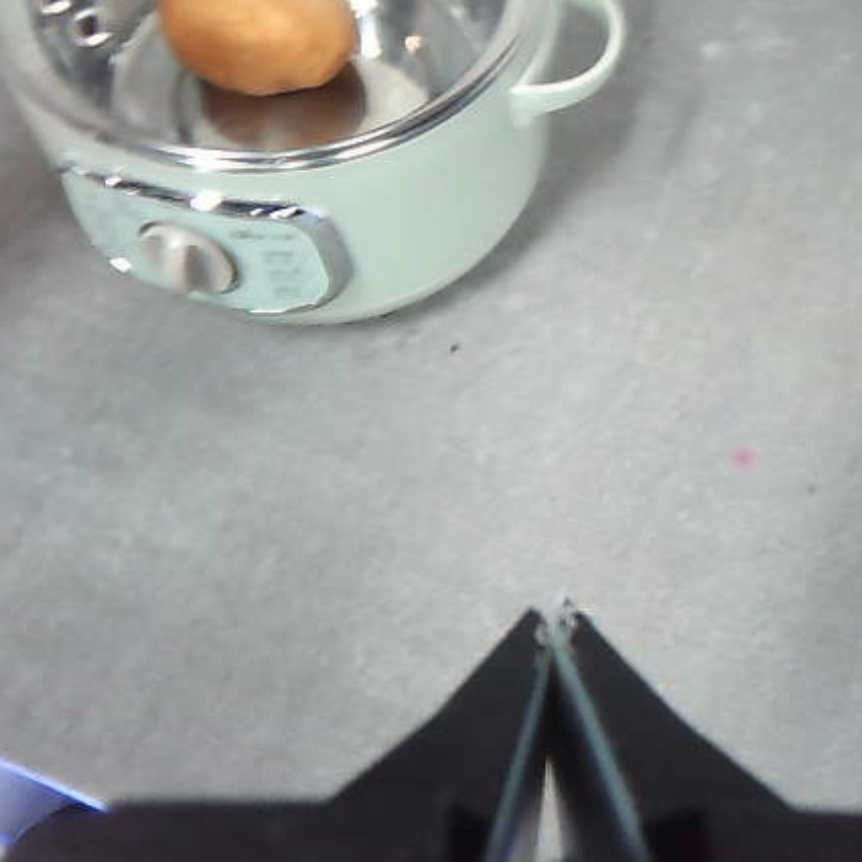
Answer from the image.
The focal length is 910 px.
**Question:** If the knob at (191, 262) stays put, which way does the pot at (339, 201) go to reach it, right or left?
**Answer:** left

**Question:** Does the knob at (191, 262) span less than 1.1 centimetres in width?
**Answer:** nope

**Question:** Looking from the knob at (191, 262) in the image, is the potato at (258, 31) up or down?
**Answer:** up

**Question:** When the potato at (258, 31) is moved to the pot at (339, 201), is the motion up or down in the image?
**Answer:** down

